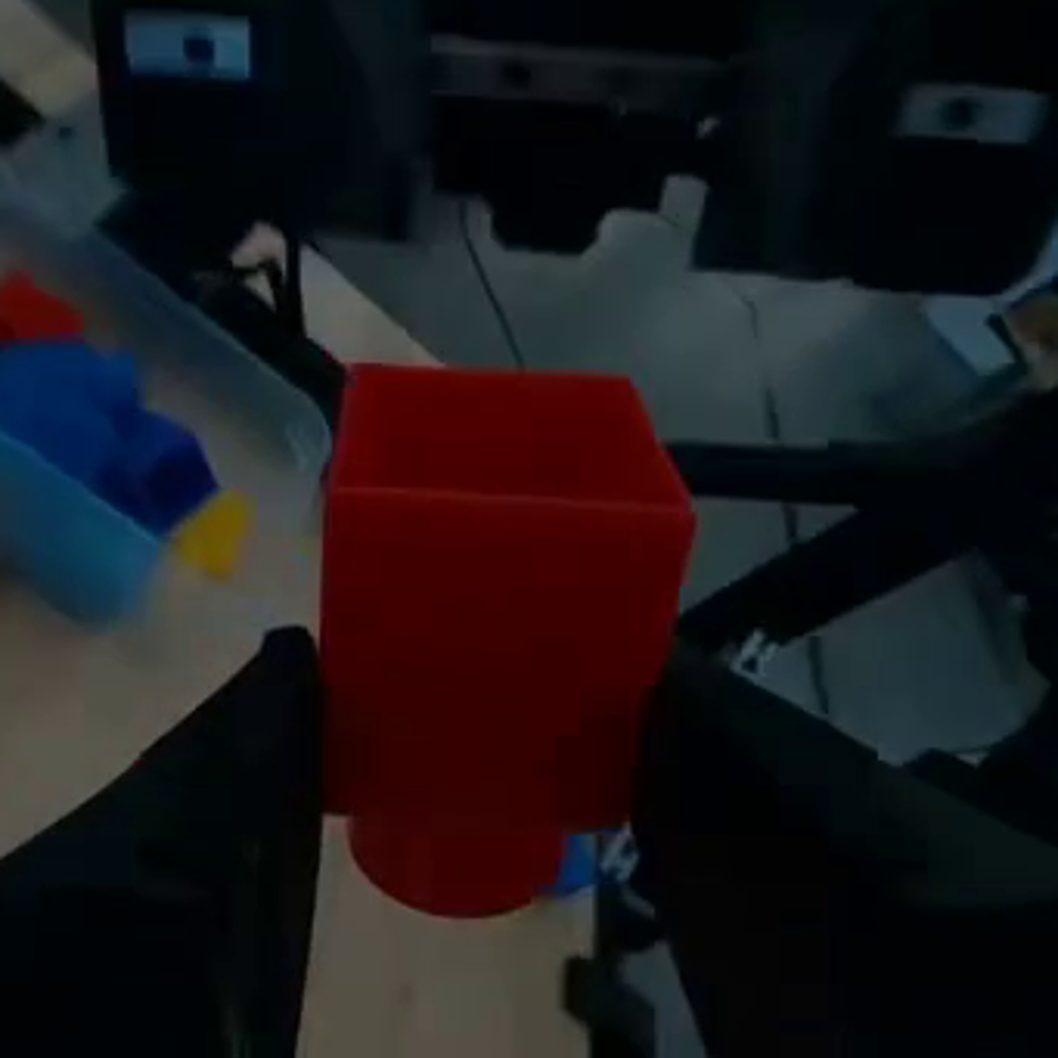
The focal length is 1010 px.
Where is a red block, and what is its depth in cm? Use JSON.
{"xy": [501, 578], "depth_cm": 8.7}
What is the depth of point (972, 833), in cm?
6.4
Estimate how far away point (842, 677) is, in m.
3.00
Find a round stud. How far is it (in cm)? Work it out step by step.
Position in the image: (445, 857)
Edges: (359, 863), (553, 879)
Size in pixels = √((553 - 359)² + (879 - 863)²) = 195 px
Physical size ≈ 2.2 cm
Depth = focal length · physical size / size in pixels = 1010 · 2.2 / 195 = 11.4 cm
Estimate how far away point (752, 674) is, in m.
0.55
